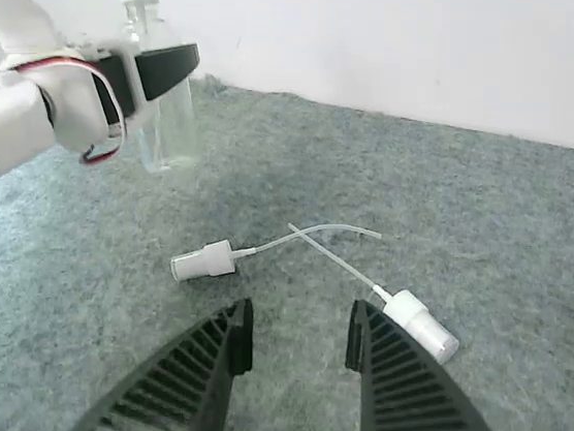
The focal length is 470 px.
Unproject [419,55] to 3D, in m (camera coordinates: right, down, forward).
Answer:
(0.112, -0.135, 0.397)

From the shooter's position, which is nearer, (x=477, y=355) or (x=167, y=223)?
(x=477, y=355)

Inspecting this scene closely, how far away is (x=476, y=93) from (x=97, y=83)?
11.83 inches

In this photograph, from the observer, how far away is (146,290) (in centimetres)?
30.8

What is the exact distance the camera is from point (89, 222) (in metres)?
0.365

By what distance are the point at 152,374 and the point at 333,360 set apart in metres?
0.173

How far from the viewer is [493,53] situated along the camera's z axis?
366 millimetres

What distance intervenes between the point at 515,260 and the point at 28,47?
290 mm

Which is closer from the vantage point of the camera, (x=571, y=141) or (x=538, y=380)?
(x=538, y=380)

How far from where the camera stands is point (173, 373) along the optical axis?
97 millimetres

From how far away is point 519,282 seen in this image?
0.275 m

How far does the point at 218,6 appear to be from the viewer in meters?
0.460

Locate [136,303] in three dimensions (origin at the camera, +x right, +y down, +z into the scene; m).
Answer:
(-0.097, 0.057, 0.302)

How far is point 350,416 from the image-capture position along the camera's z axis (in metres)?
0.233

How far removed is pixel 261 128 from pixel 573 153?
0.824 ft

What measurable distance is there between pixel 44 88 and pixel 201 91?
0.293 metres

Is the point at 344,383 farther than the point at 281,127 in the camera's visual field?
No

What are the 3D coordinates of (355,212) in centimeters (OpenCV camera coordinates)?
(4.9, -0.2, 33.4)

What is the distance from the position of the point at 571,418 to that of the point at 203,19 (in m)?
0.447

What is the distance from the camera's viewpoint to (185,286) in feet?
1.003

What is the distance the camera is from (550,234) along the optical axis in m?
0.298
